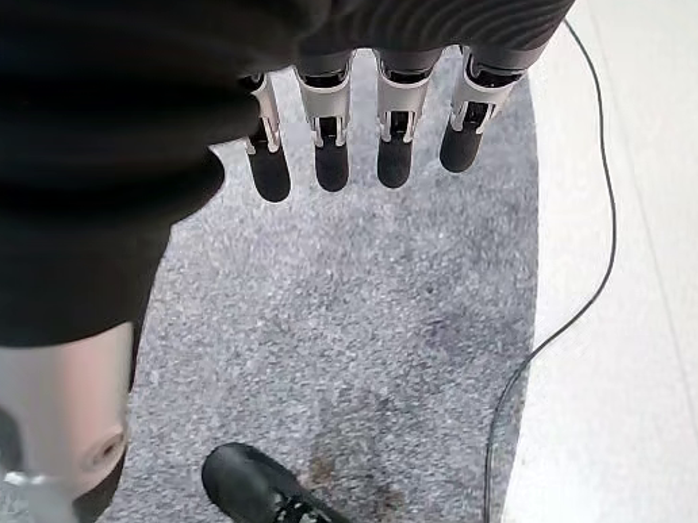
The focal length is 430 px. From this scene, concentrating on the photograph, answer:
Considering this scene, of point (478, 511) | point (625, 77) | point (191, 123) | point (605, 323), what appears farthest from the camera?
point (625, 77)

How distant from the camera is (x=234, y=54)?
5.1 cm

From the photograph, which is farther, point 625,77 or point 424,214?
point 625,77

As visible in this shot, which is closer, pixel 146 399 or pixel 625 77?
pixel 146 399

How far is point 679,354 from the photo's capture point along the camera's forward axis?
609 mm

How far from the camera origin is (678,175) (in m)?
0.76

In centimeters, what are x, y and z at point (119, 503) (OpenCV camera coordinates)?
(-26.3, 27.8, 48.9)

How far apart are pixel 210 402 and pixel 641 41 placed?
1089 millimetres

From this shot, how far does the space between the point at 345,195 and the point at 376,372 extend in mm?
286

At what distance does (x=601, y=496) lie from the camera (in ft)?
1.72

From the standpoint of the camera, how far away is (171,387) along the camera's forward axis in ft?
1.79

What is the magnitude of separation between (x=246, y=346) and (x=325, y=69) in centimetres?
48.4

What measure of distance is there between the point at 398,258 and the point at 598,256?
0.32 meters

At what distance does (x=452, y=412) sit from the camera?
0.55 m

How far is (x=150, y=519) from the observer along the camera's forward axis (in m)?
0.48

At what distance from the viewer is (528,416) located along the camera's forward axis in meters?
0.56

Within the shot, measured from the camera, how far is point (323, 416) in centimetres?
54.0

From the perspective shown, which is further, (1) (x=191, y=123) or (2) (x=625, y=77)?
(2) (x=625, y=77)

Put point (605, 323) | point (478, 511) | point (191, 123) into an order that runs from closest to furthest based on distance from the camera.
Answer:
point (191, 123)
point (478, 511)
point (605, 323)

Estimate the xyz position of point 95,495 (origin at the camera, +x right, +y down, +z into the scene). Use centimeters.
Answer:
(-4.1, 3.8, 6.8)

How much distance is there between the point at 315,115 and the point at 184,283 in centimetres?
50.4

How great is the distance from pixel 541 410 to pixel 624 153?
505 millimetres

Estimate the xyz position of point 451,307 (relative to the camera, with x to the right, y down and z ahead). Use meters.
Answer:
(0.148, 0.068, 0.615)
